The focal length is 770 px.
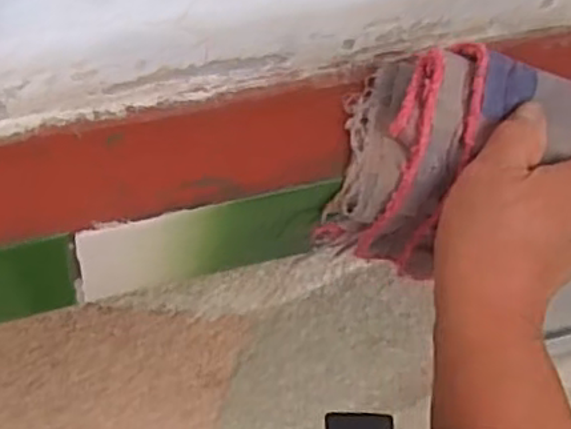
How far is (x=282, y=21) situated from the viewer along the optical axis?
0.377 m

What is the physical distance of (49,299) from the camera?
0.391 metres

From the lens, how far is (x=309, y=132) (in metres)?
0.395

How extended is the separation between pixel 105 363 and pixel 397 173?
351 millimetres

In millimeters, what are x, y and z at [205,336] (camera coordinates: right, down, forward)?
(-70, 103, 667)

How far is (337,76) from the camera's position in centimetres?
41.7

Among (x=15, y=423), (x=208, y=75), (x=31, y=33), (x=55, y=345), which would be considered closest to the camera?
(x=31, y=33)

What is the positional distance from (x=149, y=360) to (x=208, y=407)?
0.621 ft

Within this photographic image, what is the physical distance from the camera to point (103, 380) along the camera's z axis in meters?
0.677

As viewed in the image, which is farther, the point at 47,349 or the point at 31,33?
the point at 47,349

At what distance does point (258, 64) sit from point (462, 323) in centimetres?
15.3

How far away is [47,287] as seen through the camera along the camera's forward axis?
14.89 inches

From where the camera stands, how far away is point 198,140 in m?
0.383

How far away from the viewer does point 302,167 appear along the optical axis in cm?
38.6

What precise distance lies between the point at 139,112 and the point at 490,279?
17.7 centimetres

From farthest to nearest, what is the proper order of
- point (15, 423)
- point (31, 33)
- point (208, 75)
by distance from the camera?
point (15, 423) > point (208, 75) > point (31, 33)

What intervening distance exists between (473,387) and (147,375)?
1.350 feet

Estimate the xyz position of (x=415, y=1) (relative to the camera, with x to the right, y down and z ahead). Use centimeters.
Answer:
(6.3, -10.7, 40.4)

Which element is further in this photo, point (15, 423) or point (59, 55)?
point (15, 423)

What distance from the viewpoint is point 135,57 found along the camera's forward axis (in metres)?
0.359

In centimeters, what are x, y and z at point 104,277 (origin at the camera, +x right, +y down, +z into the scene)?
(-9.3, 3.3, 39.0)
